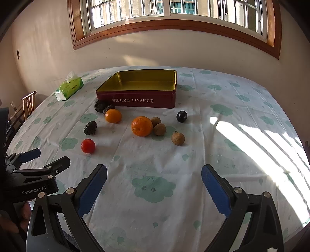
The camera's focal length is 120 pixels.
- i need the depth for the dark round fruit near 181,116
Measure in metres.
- Somewhere near 0.26 metres.
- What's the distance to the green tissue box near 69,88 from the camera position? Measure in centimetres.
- Around 41 centimetres.
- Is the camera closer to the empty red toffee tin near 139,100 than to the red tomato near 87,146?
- no
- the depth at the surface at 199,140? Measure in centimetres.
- The camera is 23 centimetres from the surface at 199,140.
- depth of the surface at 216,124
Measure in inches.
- It's about 10 inches away.
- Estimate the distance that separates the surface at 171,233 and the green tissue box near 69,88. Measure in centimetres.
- 61 centimetres
